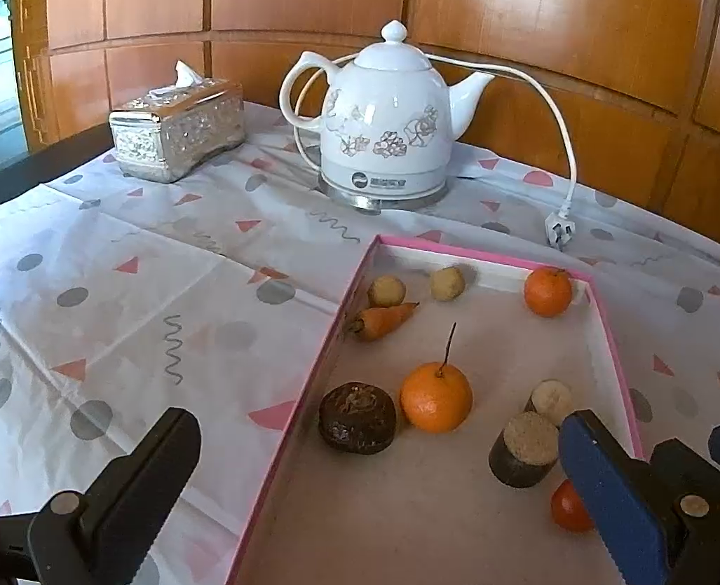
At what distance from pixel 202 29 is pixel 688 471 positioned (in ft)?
2.804

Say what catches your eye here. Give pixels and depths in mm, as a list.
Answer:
- patterned cloth (102,314): 302 mm
- white floral kettle (383,125): 402 mm
- pink-rimmed tray (306,413): 226 mm
- silver tissue box (176,129): 474 mm
- small carrot (383,319): 286 mm

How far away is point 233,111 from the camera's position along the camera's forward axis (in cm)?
55.9

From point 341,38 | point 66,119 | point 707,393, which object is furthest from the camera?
point 66,119

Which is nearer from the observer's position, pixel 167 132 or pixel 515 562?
pixel 515 562

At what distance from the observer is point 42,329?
0.920 ft

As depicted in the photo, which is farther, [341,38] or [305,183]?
[341,38]

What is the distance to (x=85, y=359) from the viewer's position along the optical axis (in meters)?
0.263

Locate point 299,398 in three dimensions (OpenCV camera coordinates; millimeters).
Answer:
(-31, 54, 215)

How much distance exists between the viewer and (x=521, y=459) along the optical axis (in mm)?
193

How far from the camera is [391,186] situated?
44.2 cm

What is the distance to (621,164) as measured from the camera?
463 millimetres

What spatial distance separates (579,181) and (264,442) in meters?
0.496

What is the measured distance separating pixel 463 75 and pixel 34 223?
576mm

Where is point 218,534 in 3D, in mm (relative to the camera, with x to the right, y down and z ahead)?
(-71, 120, 183)

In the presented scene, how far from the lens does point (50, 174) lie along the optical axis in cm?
53.2

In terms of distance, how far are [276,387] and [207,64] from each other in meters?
0.670

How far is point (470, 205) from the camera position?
0.476 meters
